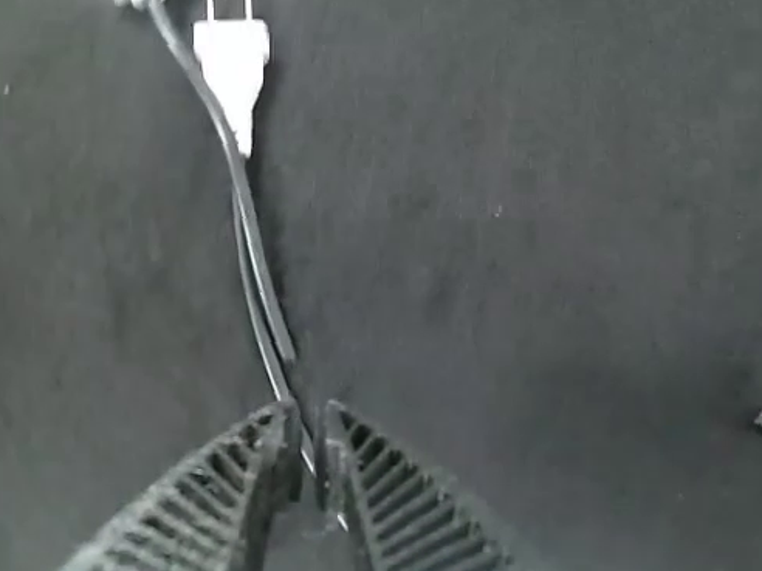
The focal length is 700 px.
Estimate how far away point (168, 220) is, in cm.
22.8
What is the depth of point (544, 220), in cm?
22.4
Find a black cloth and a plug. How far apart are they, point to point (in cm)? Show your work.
Black cloth: pixel (556, 195), depth: about 22.5 cm
Plug: pixel (229, 47), depth: about 22.5 cm
Gap across the image: about 11.4 cm
Depth gap = 22.5 - 22.5 = 0.0 cm
Total distance = sqrt(gap across the image^2 + depth gap^2) = sqrt(11.4^2 + 0.0^2) = 11.4 cm
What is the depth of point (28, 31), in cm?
23.9
